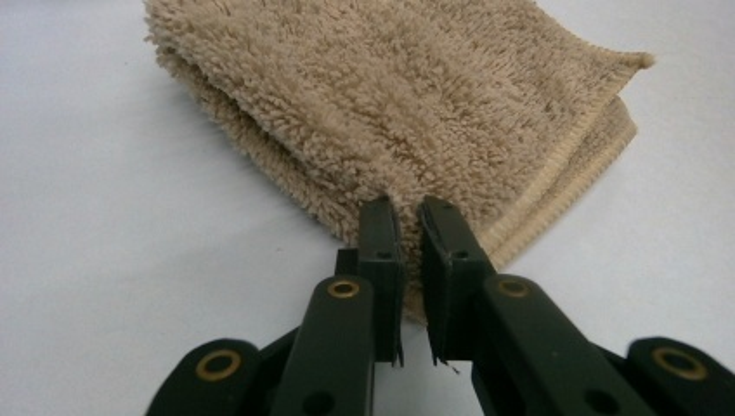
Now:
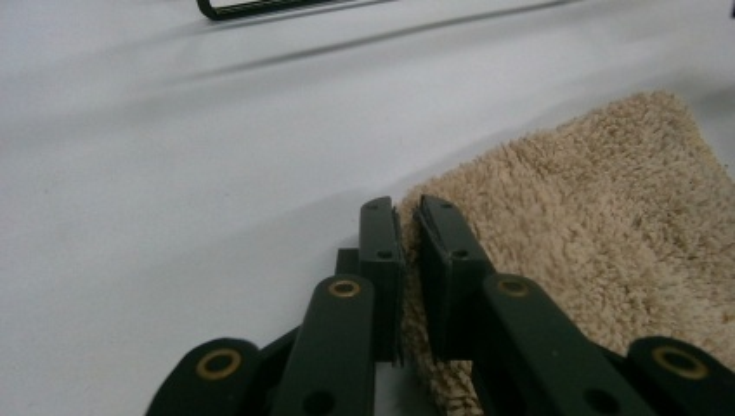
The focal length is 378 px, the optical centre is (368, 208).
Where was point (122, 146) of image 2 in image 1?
[32, 23]
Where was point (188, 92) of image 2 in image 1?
out of view
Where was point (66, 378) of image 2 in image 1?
out of view
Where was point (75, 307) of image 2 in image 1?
out of view
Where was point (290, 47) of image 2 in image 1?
out of view
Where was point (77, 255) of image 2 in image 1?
out of view
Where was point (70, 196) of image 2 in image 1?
out of view
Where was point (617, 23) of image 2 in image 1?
out of view
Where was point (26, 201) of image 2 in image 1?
out of view
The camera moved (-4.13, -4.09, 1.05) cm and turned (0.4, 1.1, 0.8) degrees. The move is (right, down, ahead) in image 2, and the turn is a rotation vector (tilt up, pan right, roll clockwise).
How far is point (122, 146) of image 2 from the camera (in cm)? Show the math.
Match in image 1: (32, 23)
Lens distortion: small
With the camera's turn undone = (32, 23) rotated by (-0.4, -1.1, -0.8) degrees = (17, 28)
Disparity in y = 28 − 146 = -118 px
Pixels from centre = 28 − 208 = -180 px
Depth = (focal length × move down − pixels from centre × move ahead) ÷ disparity = (378 × (-4.09) − (-180) × 1.05) ÷ (-118) = (-1546.02 − (-189)) ÷ (-118) = -1357.02 ÷ (-118) = 11.5 cm
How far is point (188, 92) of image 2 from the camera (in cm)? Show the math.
Match in image 1: out of view, so can't triangulate
Depth ≈ 12.5 cm
